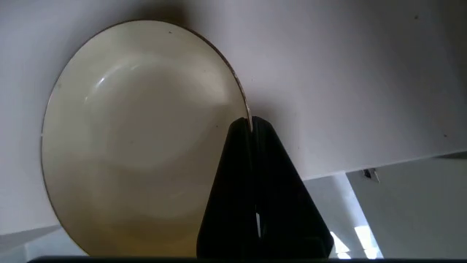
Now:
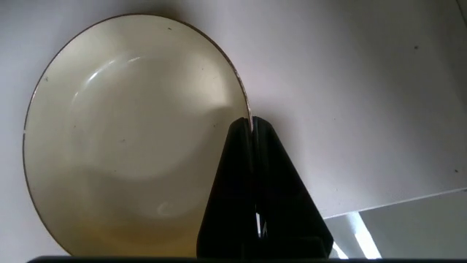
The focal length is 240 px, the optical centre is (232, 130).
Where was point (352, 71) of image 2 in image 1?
[353, 36]
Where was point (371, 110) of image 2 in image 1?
[369, 74]
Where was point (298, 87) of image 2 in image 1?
[301, 50]
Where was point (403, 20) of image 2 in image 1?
out of view
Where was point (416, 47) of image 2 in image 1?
[417, 16]
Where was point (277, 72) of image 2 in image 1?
[282, 35]
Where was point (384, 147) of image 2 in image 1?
[379, 110]
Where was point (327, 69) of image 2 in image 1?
[330, 33]
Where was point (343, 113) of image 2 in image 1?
[342, 76]
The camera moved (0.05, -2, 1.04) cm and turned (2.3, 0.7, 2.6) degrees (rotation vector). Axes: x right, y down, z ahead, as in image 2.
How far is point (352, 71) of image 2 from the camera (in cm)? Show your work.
Same point in image 1: (353, 36)
Lens distortion: small
Without the rotation = (353, 36) rotated by (-2.3, -0.7, -2.6) degrees = (343, 42)
Parallax in y = 42 - 71 = -29 px
Pixels from centre = 42 - 130 = -88 px
Depth = (focal length × move down - pixels from centre × move ahead) / parallax = (240 × (-2) - (-88) × 1.04) / (-29) = (-480 - (-91.52)) / (-29) = -388.48 / (-29) = 13.4 cm
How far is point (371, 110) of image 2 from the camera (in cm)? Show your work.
Same point in image 1: (369, 74)
Lens distortion: small
Without the rotation = (369, 74) rotated by (-2.3, -0.7, -2.6) degrees = (362, 78)
Parallax in y = 78 - 110 = -32 px
Pixels from centre = 78 - 130 = -52 px
Depth = (focal length × move down - pixels from centre × move ahead) / parallax = (240 × (-2) - (-52) × 1.04) / (-32) = (-480 - (-54.08)) / (-32) = -425.92 / (-32) = 13.3 cm
